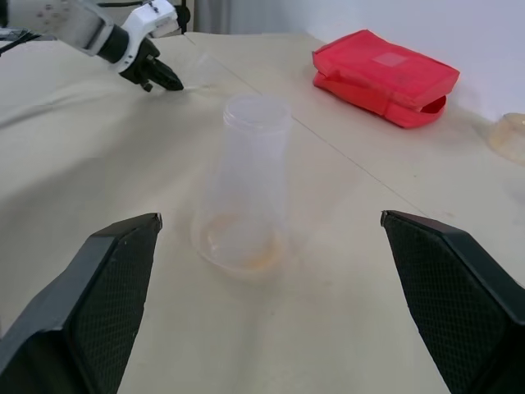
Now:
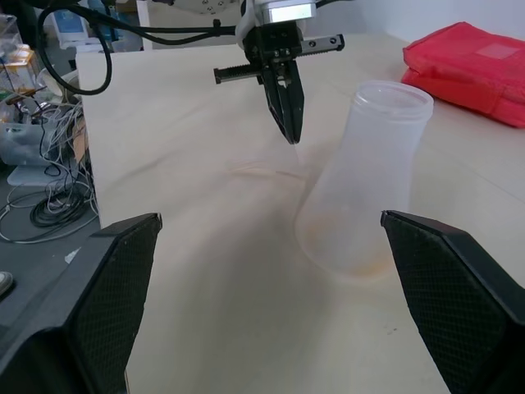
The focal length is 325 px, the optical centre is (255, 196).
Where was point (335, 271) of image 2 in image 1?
[225, 268]
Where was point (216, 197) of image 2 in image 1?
[115, 201]
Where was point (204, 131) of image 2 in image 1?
[109, 132]
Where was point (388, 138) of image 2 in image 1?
[255, 148]
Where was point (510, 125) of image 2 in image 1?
[399, 125]
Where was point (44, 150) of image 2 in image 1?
out of view
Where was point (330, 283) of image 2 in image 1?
[219, 279]
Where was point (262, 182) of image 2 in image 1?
[165, 184]
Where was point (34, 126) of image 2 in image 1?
out of view
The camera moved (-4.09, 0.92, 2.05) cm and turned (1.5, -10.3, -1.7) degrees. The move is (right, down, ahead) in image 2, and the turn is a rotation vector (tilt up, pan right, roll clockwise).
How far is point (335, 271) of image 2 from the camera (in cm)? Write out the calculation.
Match in image 1: (225, 268)
Lens distortion: small
With the camera's turn undone = (225, 268) rotated by (-1.5, 10.3, 1.7) degrees = (281, 277)
Disparity in x = 281 - 335 = -54 px
Pixels from centre = 281 - 255 = 26 px
Depth = (focal length · move right - pixels from centre · move ahead) / disparity = (325 · (-4.09) - 26 · 2.05) / (-54) = (-1329.25 - 53.3) / (-54) = -1382.55 / (-54) = 25.6 cm
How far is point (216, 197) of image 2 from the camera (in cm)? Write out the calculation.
Match in image 1: (115, 201)
Lens distortion: small
With the camera's turn undone = (115, 201) rotated by (-1.5, 10.3, 1.7) degrees = (180, 206)
Disparity in x = 180 - 216 = -36 px
Pixels from centre = 180 - 255 = -75 px
Depth = (focal length · move right - pixels from centre · move ahead) / disparity = (325 · (-4.09) - (-75) · 2.05) / (-36) = (-1329.25 - (-153.75)) / (-36) = -1175.5 / (-36) = 32.7 cm
